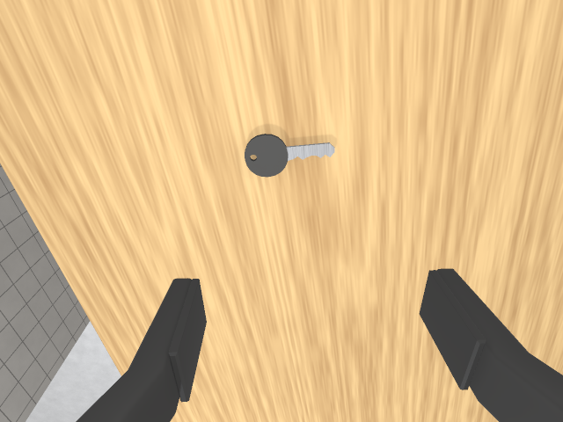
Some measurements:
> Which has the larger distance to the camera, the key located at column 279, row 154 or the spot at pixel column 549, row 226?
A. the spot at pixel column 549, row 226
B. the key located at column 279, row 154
A
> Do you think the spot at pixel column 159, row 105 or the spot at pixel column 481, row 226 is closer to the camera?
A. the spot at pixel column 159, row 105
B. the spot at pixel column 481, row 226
A
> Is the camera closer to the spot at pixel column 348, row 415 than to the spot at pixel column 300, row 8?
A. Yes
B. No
B
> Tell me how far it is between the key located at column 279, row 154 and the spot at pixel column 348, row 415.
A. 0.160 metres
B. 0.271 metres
B
